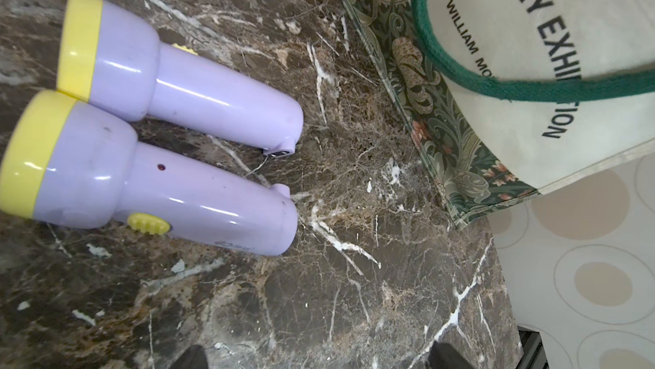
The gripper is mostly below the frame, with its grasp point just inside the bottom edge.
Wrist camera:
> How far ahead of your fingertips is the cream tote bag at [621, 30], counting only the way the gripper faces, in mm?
About 123 mm.
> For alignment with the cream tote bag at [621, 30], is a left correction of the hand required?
No
